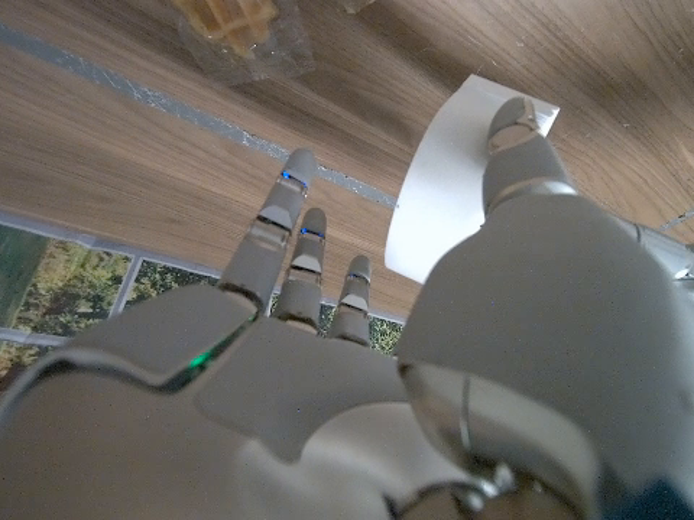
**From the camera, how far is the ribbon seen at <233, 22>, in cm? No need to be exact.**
26

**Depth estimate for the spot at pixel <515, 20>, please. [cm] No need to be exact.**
28

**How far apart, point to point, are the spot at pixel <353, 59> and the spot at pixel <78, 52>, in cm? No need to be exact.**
24

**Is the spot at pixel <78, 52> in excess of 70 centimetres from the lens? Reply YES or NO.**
NO

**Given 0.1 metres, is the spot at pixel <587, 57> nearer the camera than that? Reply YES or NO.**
NO

